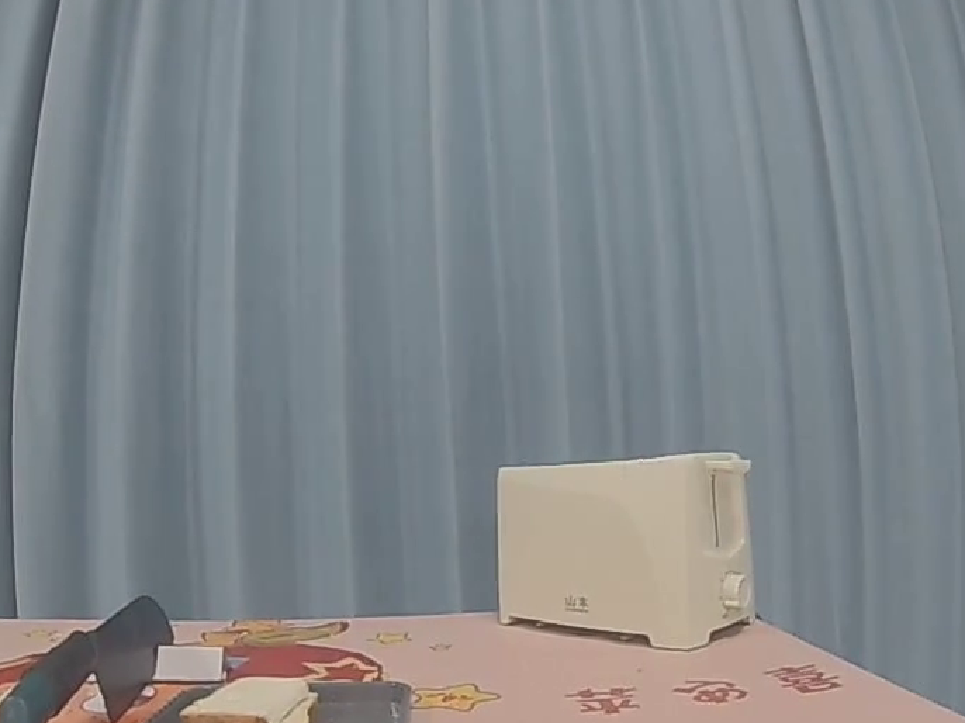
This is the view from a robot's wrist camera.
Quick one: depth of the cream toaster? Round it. 60 cm
